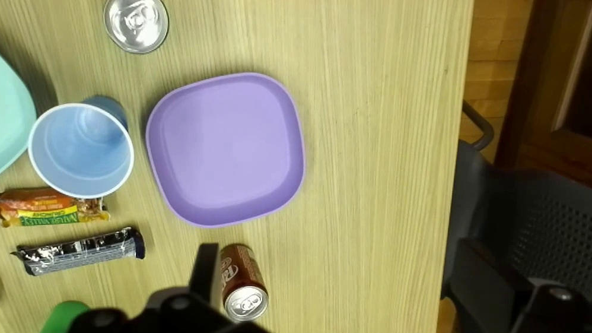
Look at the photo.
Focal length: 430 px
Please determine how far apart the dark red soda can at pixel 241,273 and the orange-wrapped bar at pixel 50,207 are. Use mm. 242 millimetres.
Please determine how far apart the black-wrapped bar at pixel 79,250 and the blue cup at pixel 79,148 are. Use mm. 148 millimetres.
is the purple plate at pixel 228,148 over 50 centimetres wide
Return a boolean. False
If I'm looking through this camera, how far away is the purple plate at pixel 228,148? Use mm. 546 millimetres.
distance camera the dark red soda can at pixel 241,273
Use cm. 55.4 centimetres.
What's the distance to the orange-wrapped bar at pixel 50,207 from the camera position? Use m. 0.514 metres.
